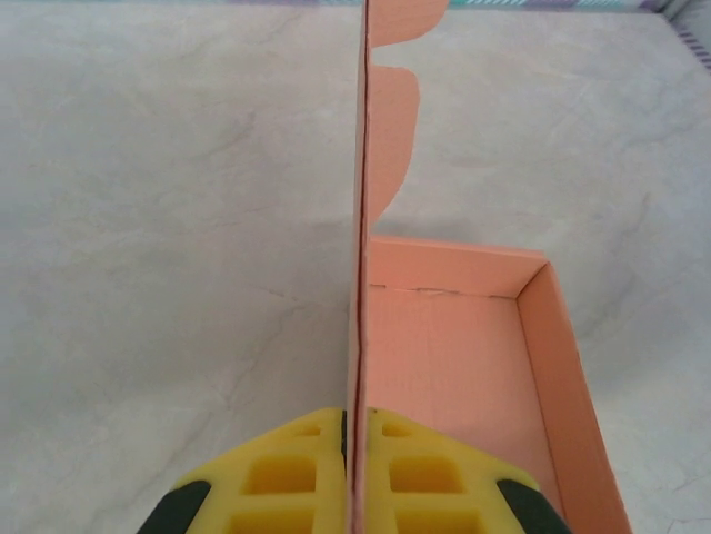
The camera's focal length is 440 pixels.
Q: I want to know how far pixel (341, 22) is from the camera.
A: 384 millimetres.
Q: How far into the scene is pixel (379, 374), counting from the camera?
A: 229 millimetres.
Q: camera to pixel (561, 111) distance pls
A: 413 millimetres.
Q: Can you estimate how far pixel (596, 344) is from pixel (149, 140)?
A: 331 millimetres.
Q: How far is pixel (530, 28) from where the picture was taken?
A: 465 millimetres.
Q: Can you tell how far pixel (596, 344) is from the camera?
A: 303 millimetres.
Q: what is distance between pixel (379, 374) and pixel (530, 28)
A: 431 millimetres.
Q: What's the depth of pixel (149, 140) in this frame?
A: 279 millimetres.
